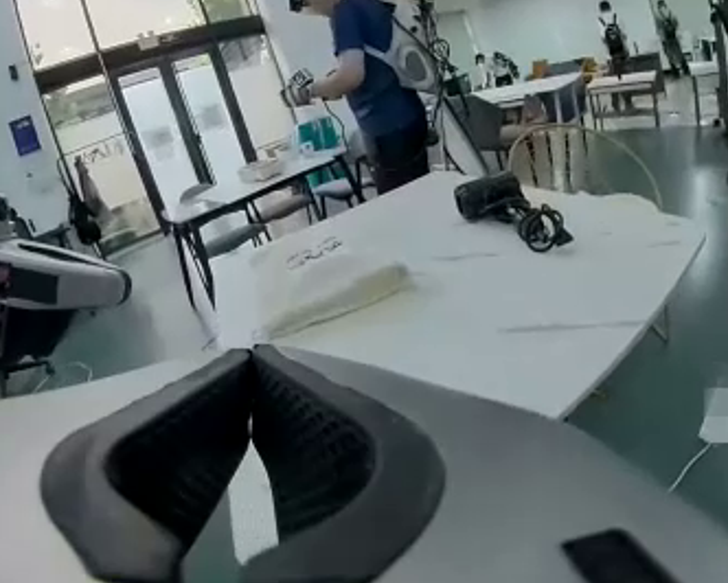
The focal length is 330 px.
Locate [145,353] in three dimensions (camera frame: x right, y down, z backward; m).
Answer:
(-1.268, 0.460, -1.786)

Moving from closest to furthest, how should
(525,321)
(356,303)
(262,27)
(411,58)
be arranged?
1. (525,321)
2. (356,303)
3. (411,58)
4. (262,27)

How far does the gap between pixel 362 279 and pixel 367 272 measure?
12mm

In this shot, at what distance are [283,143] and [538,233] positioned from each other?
4899 millimetres

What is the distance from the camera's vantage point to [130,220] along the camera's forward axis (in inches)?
139.68

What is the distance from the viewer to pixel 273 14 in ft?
12.034

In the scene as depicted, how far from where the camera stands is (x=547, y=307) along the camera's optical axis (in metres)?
0.438

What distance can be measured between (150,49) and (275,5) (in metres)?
2.104

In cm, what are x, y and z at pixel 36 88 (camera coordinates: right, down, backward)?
(-373.6, -214.2, -207.4)

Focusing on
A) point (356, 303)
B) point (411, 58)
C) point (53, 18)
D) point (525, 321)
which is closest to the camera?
point (525, 321)

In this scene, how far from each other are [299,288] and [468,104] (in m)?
2.094

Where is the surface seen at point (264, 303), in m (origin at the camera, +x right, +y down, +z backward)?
(-0.169, 0.026, -0.569)

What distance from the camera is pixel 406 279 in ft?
1.807

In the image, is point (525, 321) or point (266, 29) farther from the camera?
point (266, 29)

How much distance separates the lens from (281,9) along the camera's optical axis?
12.211ft

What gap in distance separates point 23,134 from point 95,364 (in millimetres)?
3118

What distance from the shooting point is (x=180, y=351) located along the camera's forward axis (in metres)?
1.781

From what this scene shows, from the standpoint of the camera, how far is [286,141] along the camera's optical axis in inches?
184.50

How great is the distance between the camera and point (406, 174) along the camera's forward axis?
1370mm

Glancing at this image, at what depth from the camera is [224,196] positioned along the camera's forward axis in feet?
5.549

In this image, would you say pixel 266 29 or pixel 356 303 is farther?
pixel 266 29

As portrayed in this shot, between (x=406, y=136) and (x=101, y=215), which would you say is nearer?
(x=406, y=136)

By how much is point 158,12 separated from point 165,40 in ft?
1.568
